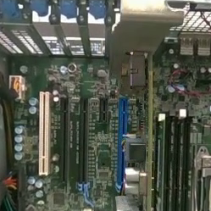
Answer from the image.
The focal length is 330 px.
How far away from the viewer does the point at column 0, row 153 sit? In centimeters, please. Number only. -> 33.3
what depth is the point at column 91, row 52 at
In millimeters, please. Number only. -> 344
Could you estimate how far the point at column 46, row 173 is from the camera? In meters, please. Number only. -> 0.337
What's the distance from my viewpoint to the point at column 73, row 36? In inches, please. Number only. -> 11.4
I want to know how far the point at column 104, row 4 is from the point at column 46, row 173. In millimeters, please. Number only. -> 178
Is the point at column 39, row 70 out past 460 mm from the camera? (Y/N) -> N
